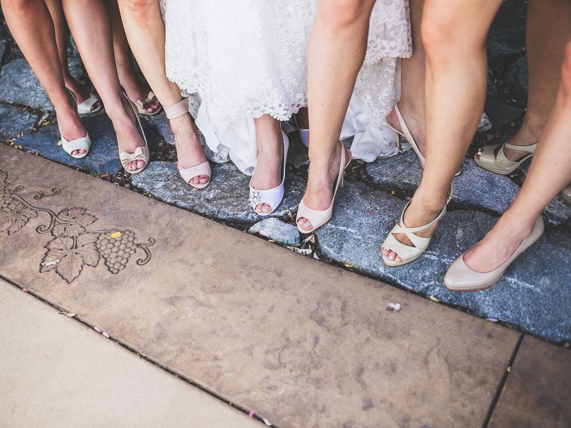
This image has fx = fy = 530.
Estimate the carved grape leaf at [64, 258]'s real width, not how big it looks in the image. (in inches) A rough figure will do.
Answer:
4 inches.
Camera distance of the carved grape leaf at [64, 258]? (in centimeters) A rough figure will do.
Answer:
118 centimeters.
